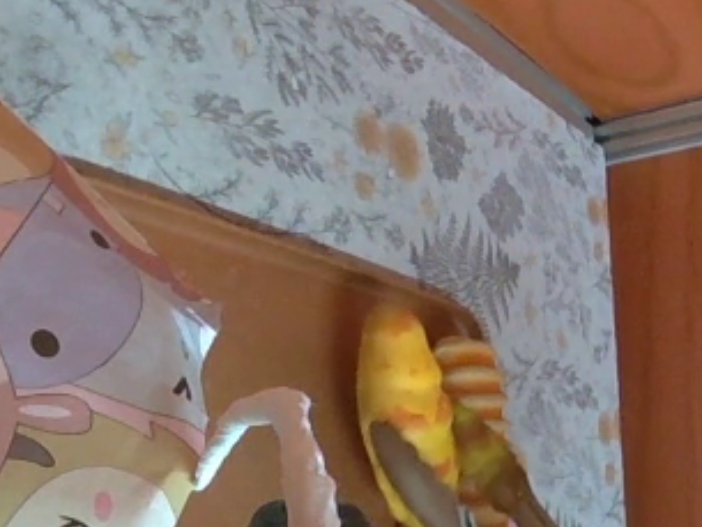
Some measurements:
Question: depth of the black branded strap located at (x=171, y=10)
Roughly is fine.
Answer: I can't see the black branded strap here.

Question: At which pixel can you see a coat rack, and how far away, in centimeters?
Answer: This photo doesn't show any coat rack.

Question: At which pixel can you see a yellow fake bread, and how far away, in centimeters?
Answer: (x=403, y=378), 52 centimetres

